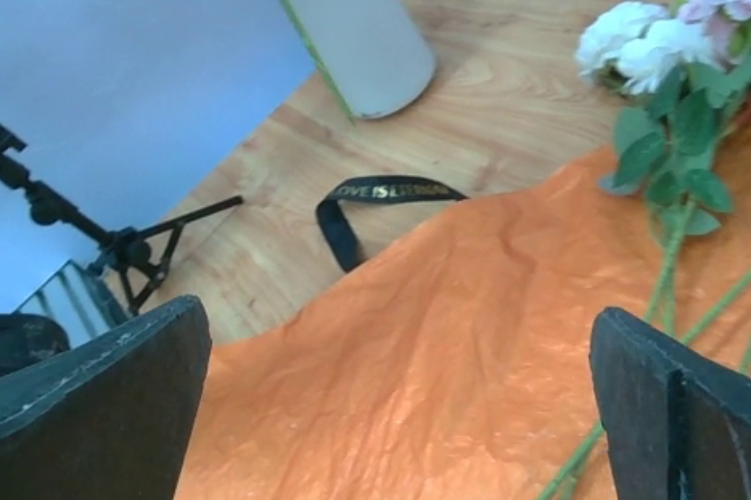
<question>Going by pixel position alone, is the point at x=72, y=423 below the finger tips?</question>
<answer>Yes.</answer>
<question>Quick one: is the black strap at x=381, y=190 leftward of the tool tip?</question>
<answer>yes</answer>
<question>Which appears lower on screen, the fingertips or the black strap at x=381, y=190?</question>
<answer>In the picture, the fingertips appear lower than the black strap at x=381, y=190.</answer>
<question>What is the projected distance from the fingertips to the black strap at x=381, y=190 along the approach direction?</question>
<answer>Looks like 12.4 in.</answer>
